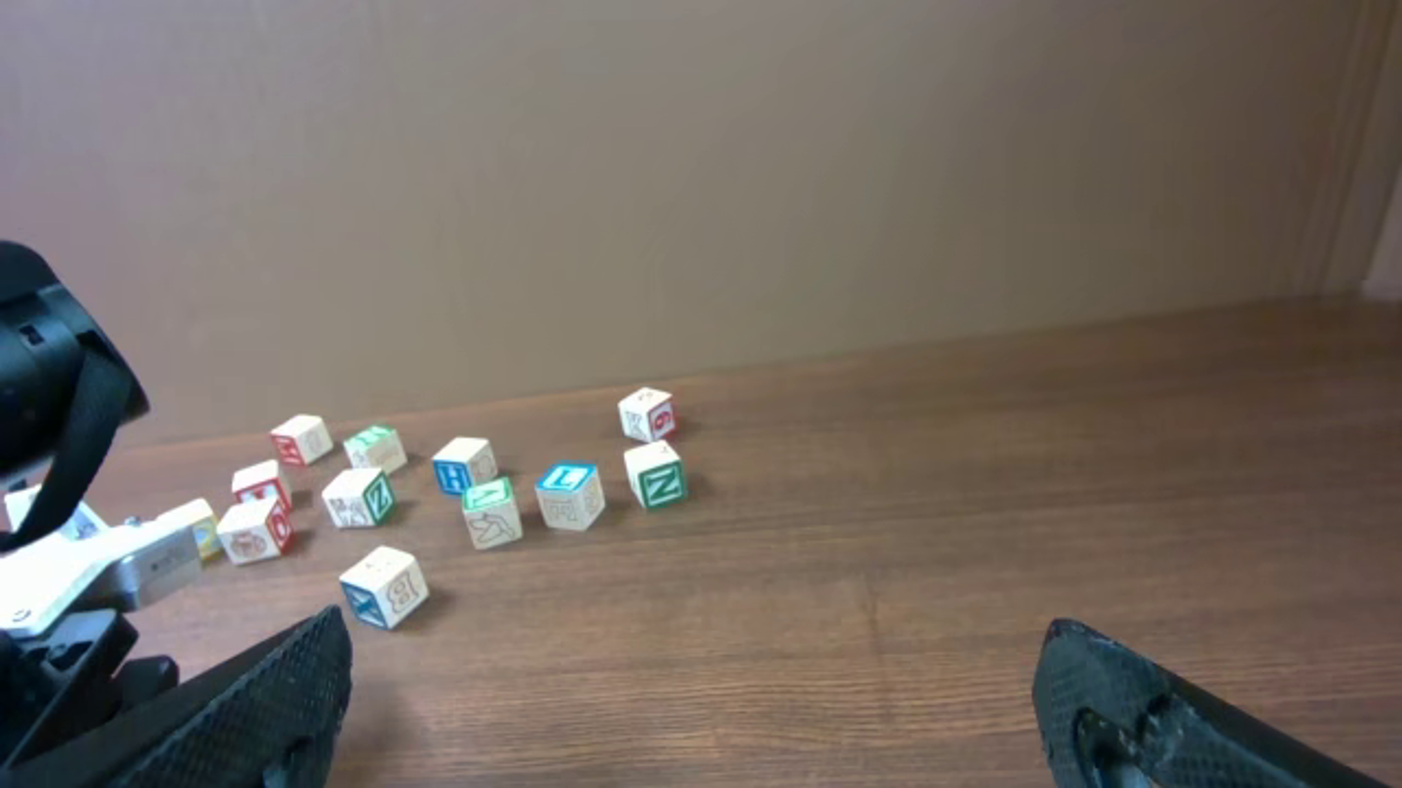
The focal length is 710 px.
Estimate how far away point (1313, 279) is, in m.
0.598
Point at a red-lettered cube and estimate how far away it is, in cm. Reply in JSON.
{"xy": [259, 482], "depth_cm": 50.8}
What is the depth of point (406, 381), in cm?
64.9
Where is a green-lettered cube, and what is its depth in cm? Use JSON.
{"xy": [489, 502], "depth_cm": 43.9}
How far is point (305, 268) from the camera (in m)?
0.602
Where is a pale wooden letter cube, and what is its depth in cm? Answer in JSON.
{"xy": [303, 445], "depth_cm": 58.0}
